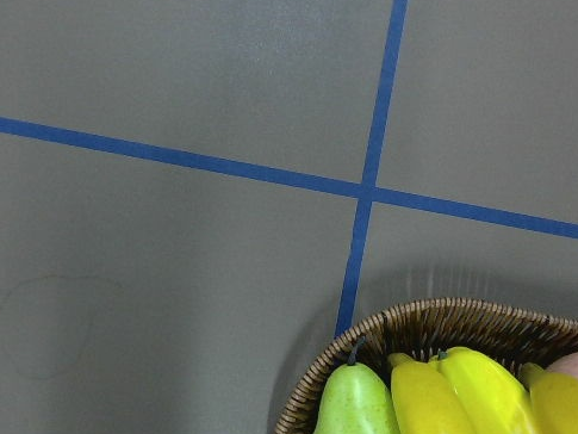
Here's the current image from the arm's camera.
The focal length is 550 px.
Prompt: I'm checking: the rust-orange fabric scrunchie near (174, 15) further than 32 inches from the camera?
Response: There isn't a rust-orange fabric scrunchie in this view.

Prompt: What's the camera's distance to point (101, 106)? Roughly is fine. Tell me briefly.
Response: Estimated at 15 inches.

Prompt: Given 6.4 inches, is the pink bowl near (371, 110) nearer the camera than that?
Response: I don't see a pink bowl.

Prompt: What depth would a depth sensor at the camera report for the basket near (446, 316)? Roughly is fine. Tell me briefly.
Response: It's about 14 inches away.

